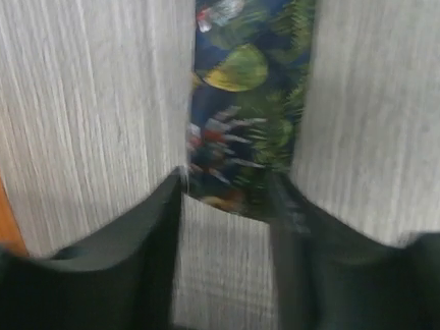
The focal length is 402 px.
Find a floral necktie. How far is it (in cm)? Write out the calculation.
Location: (252, 35)
Endpoints: (194, 46), (310, 52)
Size in the image = sqrt((310 - 194)^2 + (52 - 46)^2) = 116 px
Actual size ≈ 4.1 cm
Depth = focal length * actual size / size in the image = 402 * 4.1 / 116 = 14.2 cm
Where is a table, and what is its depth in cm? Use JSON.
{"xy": [44, 14], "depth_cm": 18.1}
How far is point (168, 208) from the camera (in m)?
0.106
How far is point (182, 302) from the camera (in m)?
0.221
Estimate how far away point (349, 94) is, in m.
0.144
